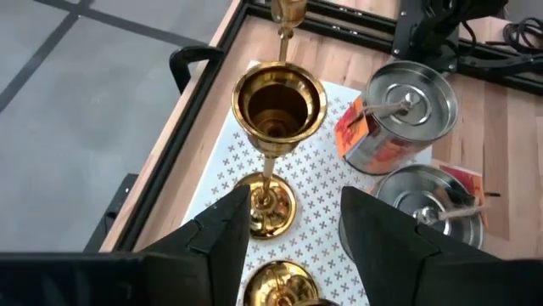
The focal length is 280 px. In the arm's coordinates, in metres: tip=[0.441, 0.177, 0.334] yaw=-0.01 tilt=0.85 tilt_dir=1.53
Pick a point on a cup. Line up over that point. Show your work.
Cup: pixel (281, 285)
Going straight down, the gripper lands at: (278, 261)
Gap right in the image ~ 0.002 m
Gap up in the image ~ -0.020 m
Image right, in the arm's axes = (cos(yaw), sin(yaw)) = (cos(-0.01), sin(-0.01)) = (1.000, -0.010)
Image up, in the arm's axes = (-sin(yaw), cos(yaw)) = (0.010, 1.000)
Move = gap right * image right + gap up * image up = 0.002 * (1.000, -0.010) + (-0.020) * (0.010, 1.000) = (0.002, -0.020) m
Goal = tip + move = (0.441, 0.177) + (0.002, -0.020) = (0.443, 0.157) m
Distance to move = sqrt(0.002**2 + (-0.020)**2) = 0.02010 m
Lined up to begin with (within 0.02 m)? 0.02010 >= 0.02, so no
